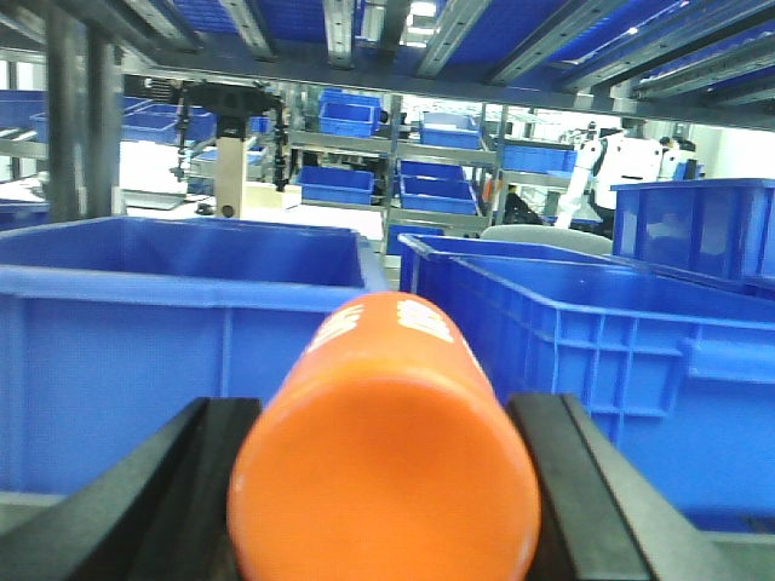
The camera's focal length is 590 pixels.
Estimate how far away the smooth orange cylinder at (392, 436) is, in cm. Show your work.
Actual size ≈ 3.8 cm
Endpoints: (247, 436), (518, 436)
Size in the image = 518 - 247 = 271 px
Distance from the camera = focal length * actual size / size in the image = 590 * 3.8 / 271 = 8.3 cm
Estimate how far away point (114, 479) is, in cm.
8.5
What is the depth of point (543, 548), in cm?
7.9
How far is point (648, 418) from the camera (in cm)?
46.9
